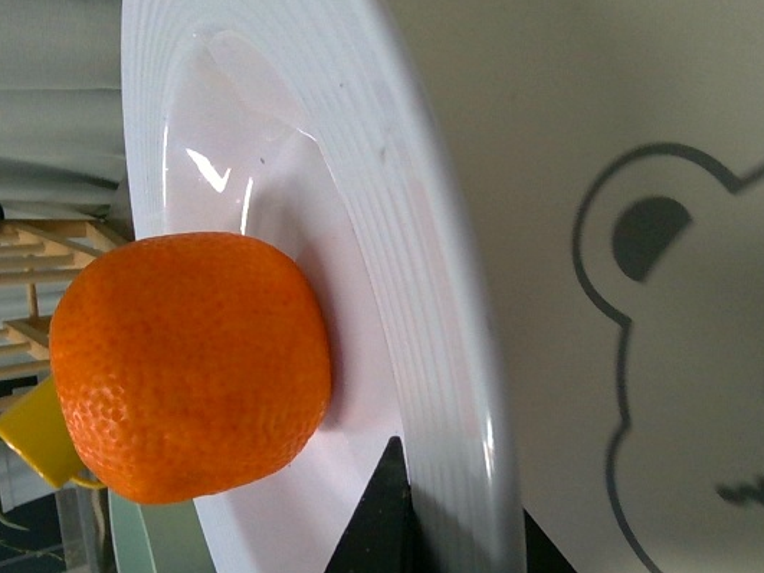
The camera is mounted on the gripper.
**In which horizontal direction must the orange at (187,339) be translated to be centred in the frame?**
right

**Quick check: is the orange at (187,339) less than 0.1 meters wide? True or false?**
True

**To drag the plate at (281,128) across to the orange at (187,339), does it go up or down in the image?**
down

